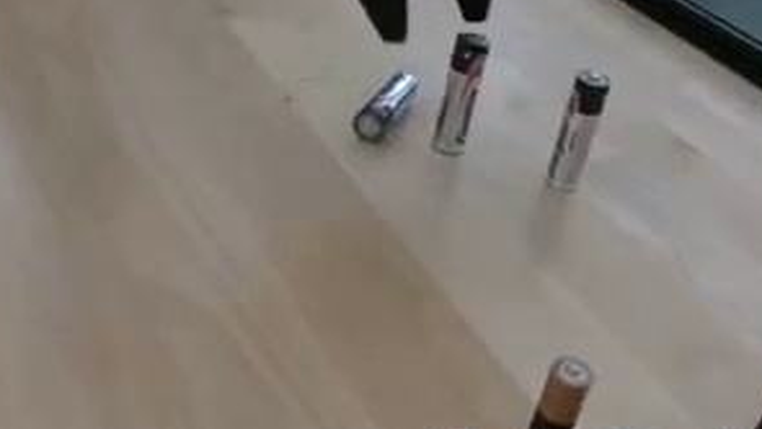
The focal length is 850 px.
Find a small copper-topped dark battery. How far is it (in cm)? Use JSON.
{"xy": [564, 388], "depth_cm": 18.7}
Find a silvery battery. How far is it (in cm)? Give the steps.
Location: (582, 115)
Opposite edges: (559, 190), (595, 73)
Apparent size = sqrt((595 - 559)^2 + (190 - 73)^2) = 122 px
True size: about 4.8 cm
Depth = focal length * true size / apparent size = 850 * 4.8 / 122 = 33.4 cm
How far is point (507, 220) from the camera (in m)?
0.316
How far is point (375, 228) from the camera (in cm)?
29.2
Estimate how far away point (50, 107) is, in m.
0.309
